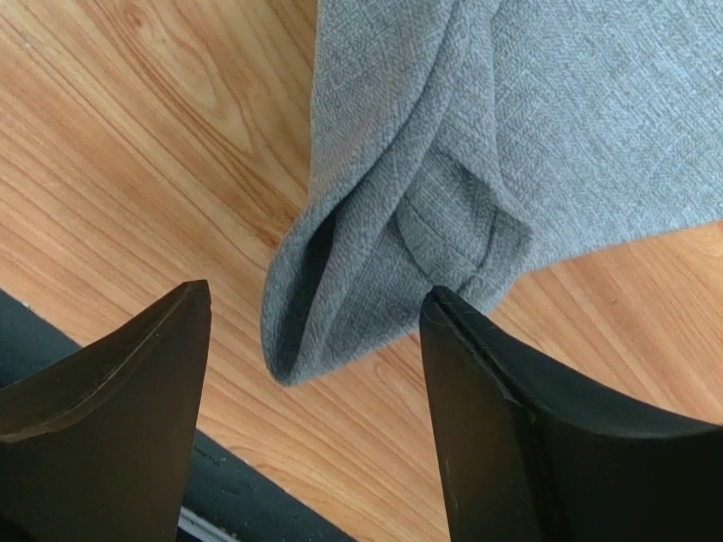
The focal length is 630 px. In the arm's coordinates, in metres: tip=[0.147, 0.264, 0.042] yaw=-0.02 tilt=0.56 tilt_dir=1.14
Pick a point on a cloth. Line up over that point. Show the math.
Cloth: pixel (628, 59)
Going straight down, the gripper lands at: (312, 298)
Offset right in the image: about 0.096 m
Offset up in the image: about 0.049 m
Image right, in the arm's axes = (cos(yaw), sin(yaw)) = (cos(-0.02), sin(-0.02)) = (1.000, -0.020)
Image up, in the arm's axes = (-sin(yaw), cos(yaw)) = (0.020, 1.000)
Move = offset right * image right + offset up * image up = 0.096 * (1.000, -0.020) + 0.049 * (0.020, 1.000) = (0.097, 0.047) m
Goal = tip + move = (0.147, 0.264) + (0.097, 0.047) = (0.244, 0.311) m
Length of the move = sqrt(0.097^2 + 0.047^2) = 0.108 m
Lined up already (within 0.02 m)? 0.108 >= 0.02, so no
